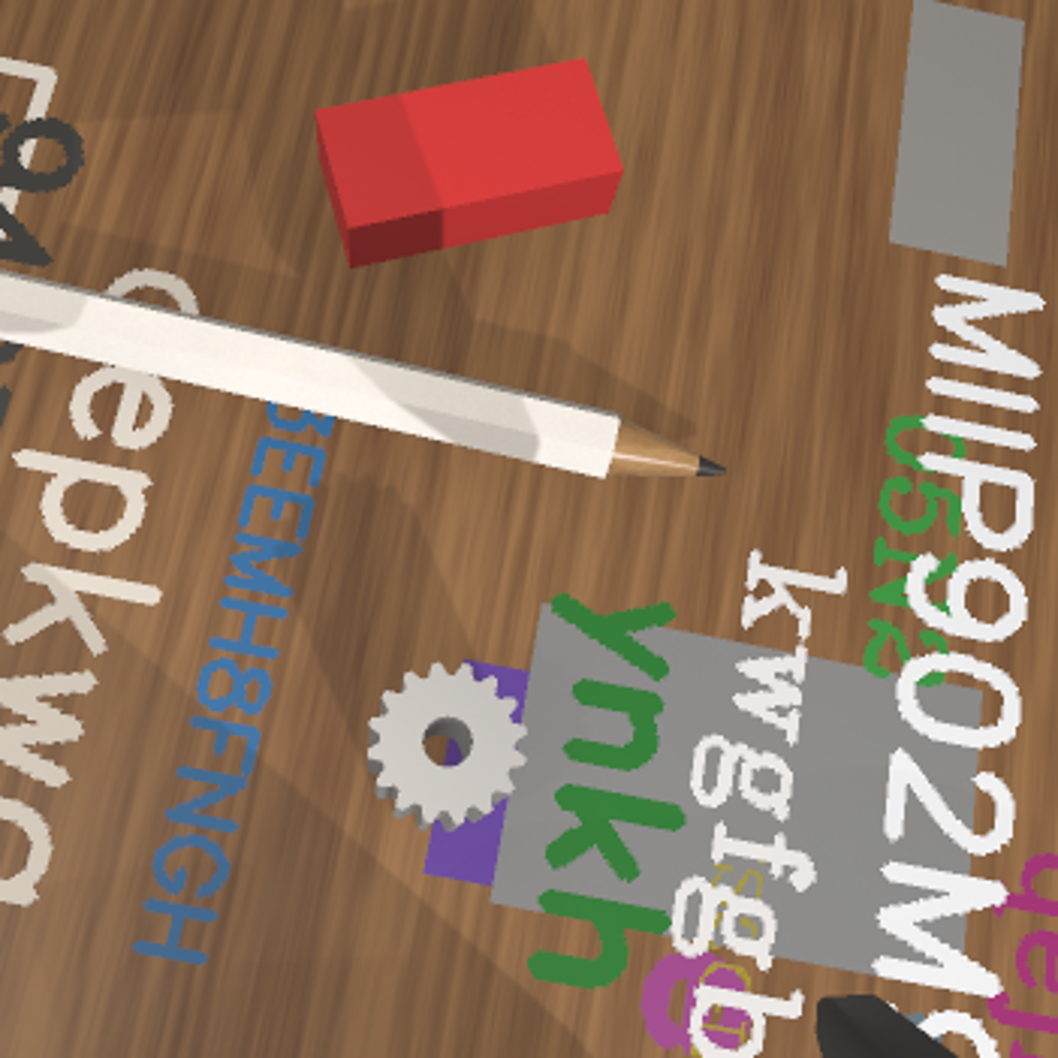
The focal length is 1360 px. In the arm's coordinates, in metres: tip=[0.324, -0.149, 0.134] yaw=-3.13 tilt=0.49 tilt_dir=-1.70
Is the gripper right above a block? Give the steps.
Block: at (468, 161)
Going straight down, the gripper lands at: (311, 992)
Offset right in the image ≈ 0.021 m
Offset up in the image ≈ 0.121 m
Image right, in the arm's axes = (cos(yaw), sin(yaw)) = (cos(-3.13), sin(-3.13)) = (-1.000, -0.012)
Image up, in the arm's axes = (-sin(yaw), cos(yaw)) = (0.012, -1.000)
Move = offset right × image right + offset up × image up = 0.021 × (-1.000, -0.012) + 0.121 × (0.012, -1.000) = (-0.020, -0.121) m
Target = tip + move = (0.324, -0.149) + (-0.020, -0.121) = (0.304, -0.270) m
Length of the move = √((-0.020)² + (-0.121)²) = 0.123 m
Lined up (within 0.02 m)? 0.123 ≥ 0.02, so no
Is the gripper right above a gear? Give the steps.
Gear: at (456, 721)
Going straight down, the gripper lands at: (311, 992)
Offset right in the image ≈ 0.019 m
Offset up in the image ≈ 0.035 m
Image right, in the arm's axes = (cos(yaw), sin(yaw)) = (cos(-3.13), sin(-3.13)) = (-1.000, -0.012)
Image up, in the arm's axes = (-sin(yaw), cos(yaw)) = (0.012, -1.000)
Move = offset right × image right + offset up × image up = 0.019 × (-1.000, -0.012) + 0.035 × (0.012, -1.000) = (-0.019, -0.035) m
Target = tip + move = (0.324, -0.149) + (-0.019, -0.035) = (0.305, -0.184) m
Length of the move = √((-0.019)² + (-0.035)²) = 0.040 m
Lined up (within 0.02 m)? 0.040 ≥ 0.02, so no
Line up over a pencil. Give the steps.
Pencil: at (266, 366)
Going straight down, the gripper lands at: (311, 992)
Offset right in the image ≈ -0.008 m
Offset up in the image ≈ 0.088 m
Image right, in the arm's axes = (cos(yaw), sin(yaw)) = (cos(-3.13), sin(-3.13)) = (-1.000, -0.012)
Image up, in the arm's axes = (-sin(yaw), cos(yaw)) = (0.012, -1.000)
Move = offset right × image right + offset up × image up = -0.008 × (-1.000, -0.012) + 0.088 × (0.012, -1.000) = (0.009, -0.088) m
Target = tip + move = (0.324, -0.149) + (0.009, -0.088) = (0.333, -0.237) m
Length of the move = √(0.009² + (-0.088)²) = 0.088 m
Already lined up (within 0.02 m)? 0.088 ≥ 0.02, so no
